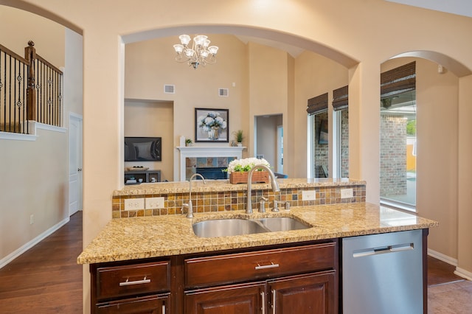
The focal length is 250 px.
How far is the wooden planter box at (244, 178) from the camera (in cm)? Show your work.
Opposite edges: (229, 178), (268, 176)
Real size: about 33.5 cm
Apparent size = sqrt((268 - 229)^2 + (178 - 176)^2) = 39 px
Distance = focal length * real size / apparent size = 250 * 33.5 / 39 = 214.7 cm
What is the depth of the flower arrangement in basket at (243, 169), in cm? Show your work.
Opposite edges: (227, 169), (270, 168)
Real size: about 36.4 cm
Apparent size = sqrt((270 - 227)^2 + (169 - 168)^2) = 43 px
Distance = focal length * real size / apparent size = 250 * 36.4 / 43 = 211.6 cm
